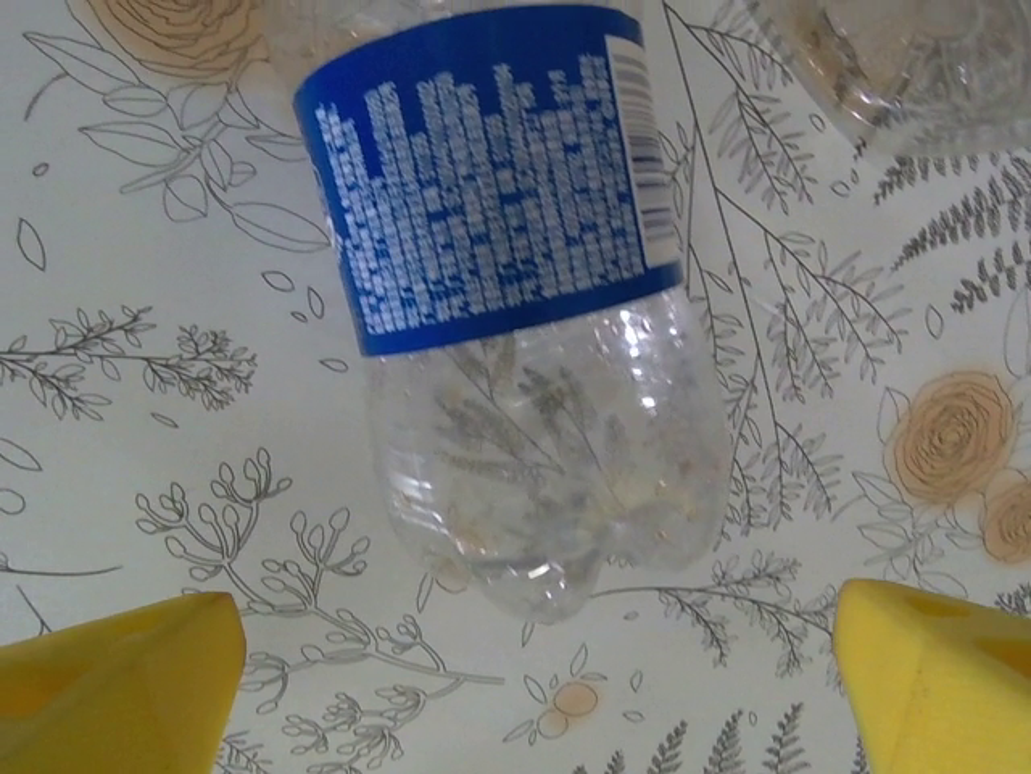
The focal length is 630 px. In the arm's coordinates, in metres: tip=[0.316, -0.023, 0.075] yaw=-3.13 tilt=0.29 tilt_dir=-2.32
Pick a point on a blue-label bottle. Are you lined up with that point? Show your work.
Blue-label bottle: pixel (500, 242)
Spot straight below the gripper: (477, 470)
Error right in the picture ≈ -0.002 m
Error up in the picture ≈ 0.054 m
Picture right, in the arm's axes = (cos(yaw), sin(yaw)) = (cos(-3.13), sin(-3.13)) = (-1.000, -0.012)
Picture up, in the arm's axes = (-sin(yaw), cos(yaw)) = (0.012, -1.000)
Move = error right · picture right + error up · picture up = -0.002 · (-1.000, -0.012) + 0.054 · (0.012, -1.000) = (0.003, -0.054) m
Target = tip + move = (0.316, -0.023) + (0.003, -0.054) = (0.319, -0.077) m
Length of the move = √(0.003² + (-0.054)²) = 0.054 m
Lined up (within 0.02 m)? 0.054 ≥ 0.02, so no
